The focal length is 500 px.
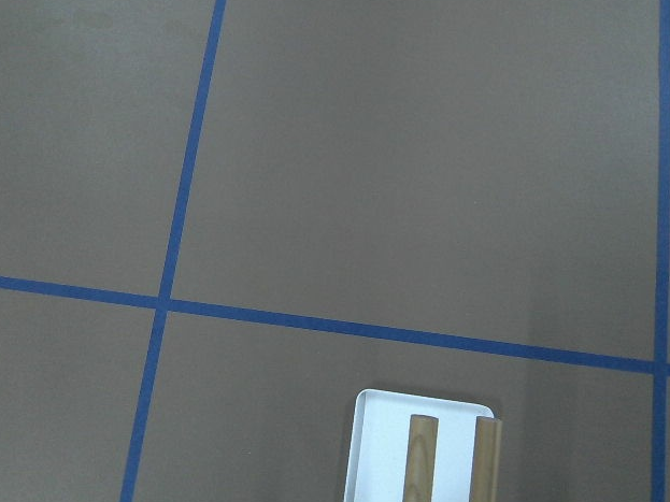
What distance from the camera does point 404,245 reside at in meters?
0.412

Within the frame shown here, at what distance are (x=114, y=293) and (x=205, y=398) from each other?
4.57 inches

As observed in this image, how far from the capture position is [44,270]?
42.2 centimetres

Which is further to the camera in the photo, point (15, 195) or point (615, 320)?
point (15, 195)

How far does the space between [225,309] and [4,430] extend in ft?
0.659

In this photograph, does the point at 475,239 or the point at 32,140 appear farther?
the point at 32,140

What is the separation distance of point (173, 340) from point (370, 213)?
19.2 centimetres

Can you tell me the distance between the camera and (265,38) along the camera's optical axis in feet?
1.477

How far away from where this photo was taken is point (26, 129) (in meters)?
0.446

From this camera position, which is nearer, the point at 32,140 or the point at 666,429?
the point at 666,429

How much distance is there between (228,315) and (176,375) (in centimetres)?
6.2

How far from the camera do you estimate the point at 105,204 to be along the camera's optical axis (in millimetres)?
430

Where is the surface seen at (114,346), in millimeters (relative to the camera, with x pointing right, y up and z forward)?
(-180, -78, 408)

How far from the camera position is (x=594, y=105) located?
425 mm

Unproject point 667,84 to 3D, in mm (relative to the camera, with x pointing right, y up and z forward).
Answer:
(284, 143, 425)

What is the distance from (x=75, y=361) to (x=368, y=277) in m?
0.248

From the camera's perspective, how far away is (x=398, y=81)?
43.7 cm

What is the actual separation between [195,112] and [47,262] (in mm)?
179

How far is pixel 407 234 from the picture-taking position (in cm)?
41.3

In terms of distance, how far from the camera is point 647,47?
1.417 ft

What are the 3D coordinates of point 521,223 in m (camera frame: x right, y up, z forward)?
(0.153, 0.023, 0.410)
